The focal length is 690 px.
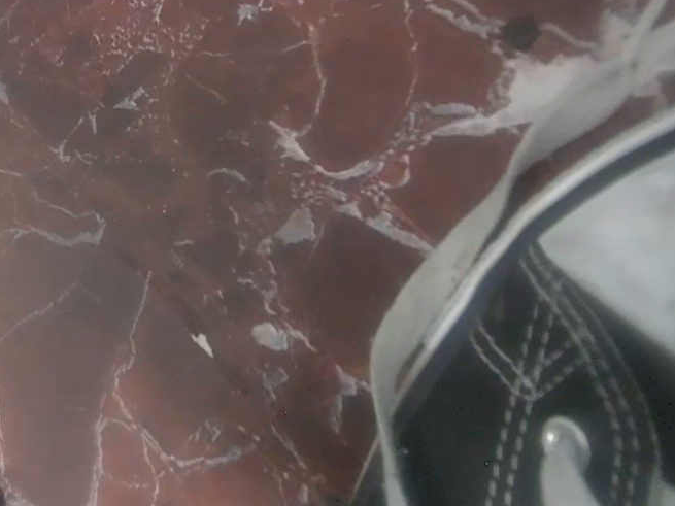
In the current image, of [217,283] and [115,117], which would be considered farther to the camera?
[115,117]

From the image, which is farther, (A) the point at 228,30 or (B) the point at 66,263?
(B) the point at 66,263

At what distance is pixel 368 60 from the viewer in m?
0.213

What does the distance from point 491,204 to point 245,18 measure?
105 mm

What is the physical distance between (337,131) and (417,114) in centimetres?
2.5

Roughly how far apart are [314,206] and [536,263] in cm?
7.6

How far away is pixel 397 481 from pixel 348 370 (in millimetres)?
42

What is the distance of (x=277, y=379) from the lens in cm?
21.9

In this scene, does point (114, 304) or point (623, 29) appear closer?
point (623, 29)

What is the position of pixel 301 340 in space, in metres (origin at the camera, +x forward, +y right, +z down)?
(0.216, -0.012, 0.023)

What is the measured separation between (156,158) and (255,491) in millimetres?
110

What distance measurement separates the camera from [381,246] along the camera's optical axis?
0.678 feet

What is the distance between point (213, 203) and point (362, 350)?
0.068m

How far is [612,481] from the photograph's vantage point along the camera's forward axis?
0.470ft

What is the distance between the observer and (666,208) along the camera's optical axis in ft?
0.467

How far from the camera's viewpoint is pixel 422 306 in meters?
0.177

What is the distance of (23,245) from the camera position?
28.7 cm

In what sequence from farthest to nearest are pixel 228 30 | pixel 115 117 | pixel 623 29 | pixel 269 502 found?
pixel 115 117 → pixel 228 30 → pixel 269 502 → pixel 623 29

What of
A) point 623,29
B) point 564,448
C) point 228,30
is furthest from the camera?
point 228,30

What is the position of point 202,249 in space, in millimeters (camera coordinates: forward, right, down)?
(237, -46, -1)

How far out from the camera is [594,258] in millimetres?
149

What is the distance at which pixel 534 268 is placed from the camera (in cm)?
15.8

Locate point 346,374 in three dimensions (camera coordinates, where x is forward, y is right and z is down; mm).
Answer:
(209, 0, 30)
